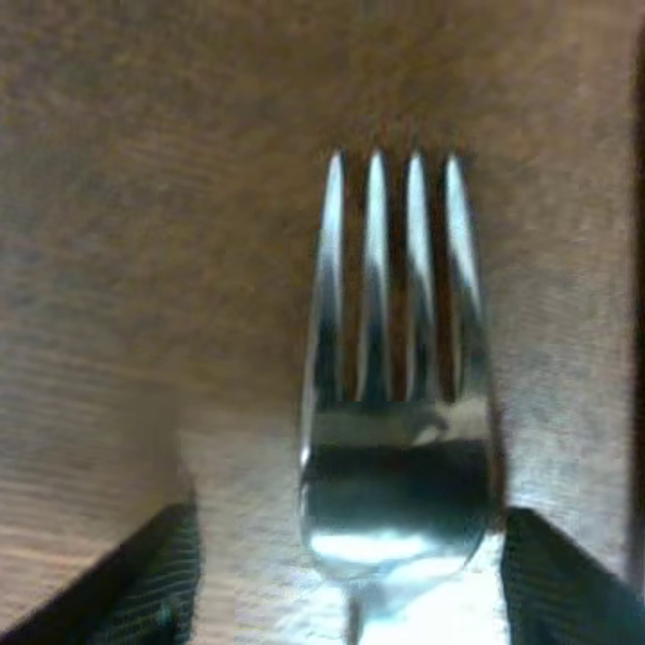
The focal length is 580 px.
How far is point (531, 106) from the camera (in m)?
0.085
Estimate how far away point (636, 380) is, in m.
0.097
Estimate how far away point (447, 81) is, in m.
0.083
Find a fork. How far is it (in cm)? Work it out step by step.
Position in the image: (398, 507)
Opposite edges: (303, 398), (488, 398)
Span in the image = 488 - 303 = 185 px
Physical span ~ 2.9 cm
Depth = focal length * physical span / span in the image = 580 * 2.9 / 185 = 9.1 cm
